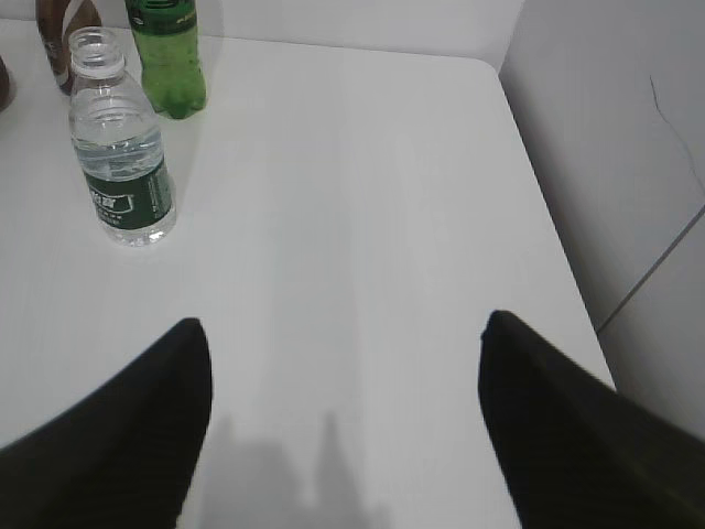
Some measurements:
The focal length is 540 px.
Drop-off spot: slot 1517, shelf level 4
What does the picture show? A white tabletop with a clear water bottle, a green bottle and dark brown items at the upper left, and two black gripper fingers in the foreground.
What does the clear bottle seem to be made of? Clear plastic
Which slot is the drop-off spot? The drop-off spot is slot 1517.
How far is the surface at (303, 408) from the surface at (571, 112), in m? 0.386 meters
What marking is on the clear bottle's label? White characters on dark green
